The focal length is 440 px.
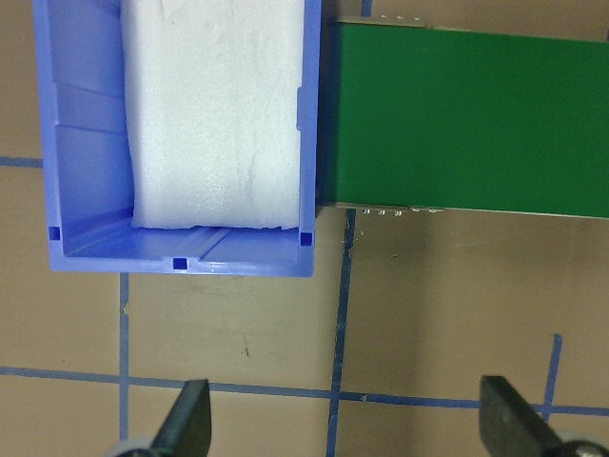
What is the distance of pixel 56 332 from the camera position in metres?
0.485

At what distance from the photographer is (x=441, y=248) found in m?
0.462

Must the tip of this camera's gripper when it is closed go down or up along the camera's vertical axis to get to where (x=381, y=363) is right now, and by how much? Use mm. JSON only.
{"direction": "down", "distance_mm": 91}

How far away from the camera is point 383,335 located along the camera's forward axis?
48.0 centimetres

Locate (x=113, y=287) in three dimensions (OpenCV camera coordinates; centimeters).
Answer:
(-21.0, 6.4, 47.5)

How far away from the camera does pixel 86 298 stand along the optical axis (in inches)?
18.80

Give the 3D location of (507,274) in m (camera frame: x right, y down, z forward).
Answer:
(0.211, 0.050, 0.466)

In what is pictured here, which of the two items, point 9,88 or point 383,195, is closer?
point 383,195

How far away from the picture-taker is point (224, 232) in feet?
1.356

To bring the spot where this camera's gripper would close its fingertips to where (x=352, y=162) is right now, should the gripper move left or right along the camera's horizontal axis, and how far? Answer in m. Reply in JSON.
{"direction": "right", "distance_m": 0.027}

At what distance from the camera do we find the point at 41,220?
463 millimetres

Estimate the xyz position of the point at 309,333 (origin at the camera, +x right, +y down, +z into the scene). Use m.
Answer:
(0.001, 0.116, 0.481)

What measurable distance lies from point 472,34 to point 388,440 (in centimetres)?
42.9

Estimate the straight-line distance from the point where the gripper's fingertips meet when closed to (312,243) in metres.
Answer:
0.180

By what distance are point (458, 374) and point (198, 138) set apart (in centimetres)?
37.2

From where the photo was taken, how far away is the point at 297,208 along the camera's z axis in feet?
1.368

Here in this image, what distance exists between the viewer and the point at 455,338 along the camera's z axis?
48.0 centimetres

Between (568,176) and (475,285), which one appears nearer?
(568,176)

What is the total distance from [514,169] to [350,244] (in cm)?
17.1

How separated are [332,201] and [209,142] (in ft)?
0.415

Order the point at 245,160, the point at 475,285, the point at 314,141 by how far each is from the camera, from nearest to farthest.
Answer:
the point at 314,141, the point at 245,160, the point at 475,285

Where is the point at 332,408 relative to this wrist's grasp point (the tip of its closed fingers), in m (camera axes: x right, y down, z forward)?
(0.015, 0.146, 0.336)

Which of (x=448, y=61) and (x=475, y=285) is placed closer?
(x=448, y=61)

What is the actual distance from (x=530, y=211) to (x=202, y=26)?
33.6cm

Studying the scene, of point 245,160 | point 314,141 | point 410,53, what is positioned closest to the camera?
point 314,141

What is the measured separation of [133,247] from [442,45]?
0.312 metres

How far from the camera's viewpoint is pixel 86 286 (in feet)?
1.558
